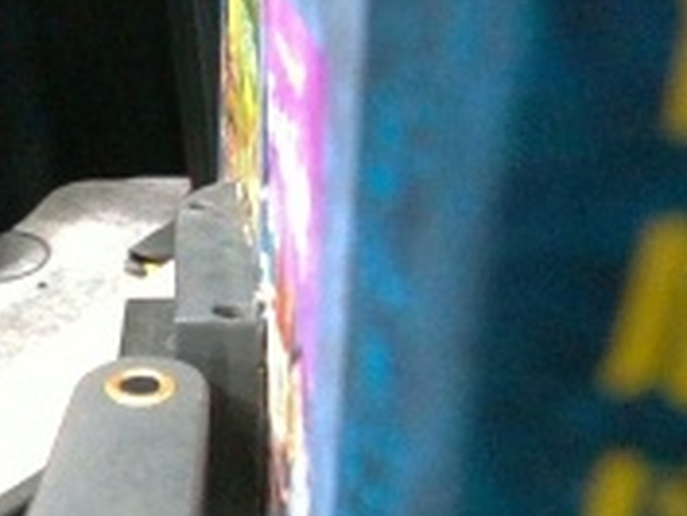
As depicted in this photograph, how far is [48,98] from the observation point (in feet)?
5.33

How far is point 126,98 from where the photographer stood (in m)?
1.71

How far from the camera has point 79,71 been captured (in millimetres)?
1667

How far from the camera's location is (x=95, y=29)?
63.57 inches

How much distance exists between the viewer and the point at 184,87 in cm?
165.6

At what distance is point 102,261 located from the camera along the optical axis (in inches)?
72.01

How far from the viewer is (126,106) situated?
1724 mm

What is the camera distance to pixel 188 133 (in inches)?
67.58
